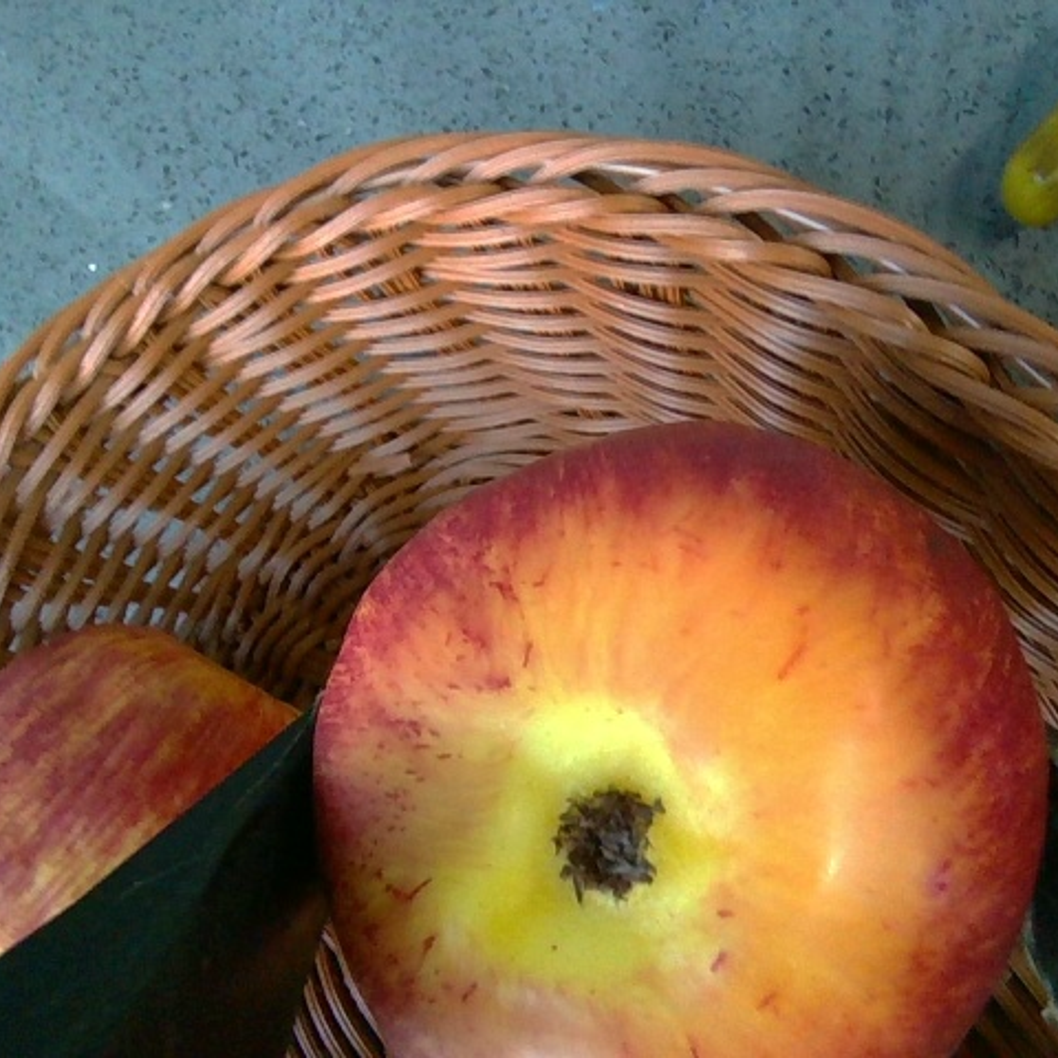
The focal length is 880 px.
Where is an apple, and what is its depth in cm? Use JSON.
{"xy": [684, 770], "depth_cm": 6.9}
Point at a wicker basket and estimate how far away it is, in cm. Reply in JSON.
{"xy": [206, 452], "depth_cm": 17.7}
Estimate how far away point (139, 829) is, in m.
0.12
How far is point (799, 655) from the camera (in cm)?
6.8
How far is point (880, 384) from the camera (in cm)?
12.9
